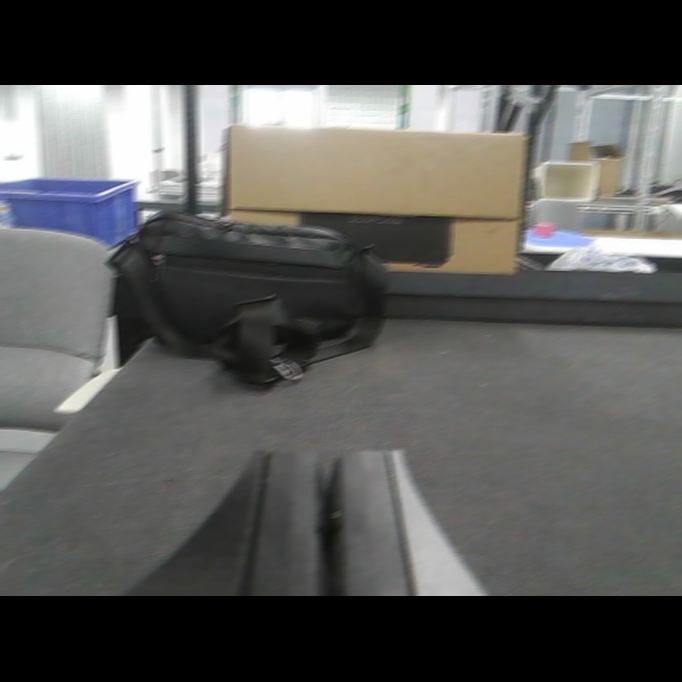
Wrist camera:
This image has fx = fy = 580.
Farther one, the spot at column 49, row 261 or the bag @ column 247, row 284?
the spot at column 49, row 261
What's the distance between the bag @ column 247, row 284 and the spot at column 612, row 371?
45.5 cm
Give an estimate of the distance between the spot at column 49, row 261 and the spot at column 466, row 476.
94.1 cm
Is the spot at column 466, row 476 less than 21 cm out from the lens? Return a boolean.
false
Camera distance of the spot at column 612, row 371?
72.3 cm
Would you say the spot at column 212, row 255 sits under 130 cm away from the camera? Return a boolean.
true
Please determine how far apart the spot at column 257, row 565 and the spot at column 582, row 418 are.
56.1 cm
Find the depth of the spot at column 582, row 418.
58.2 cm
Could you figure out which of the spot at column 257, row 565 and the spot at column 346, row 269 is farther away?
the spot at column 346, row 269
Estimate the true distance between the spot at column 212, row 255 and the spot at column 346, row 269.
17.7 cm
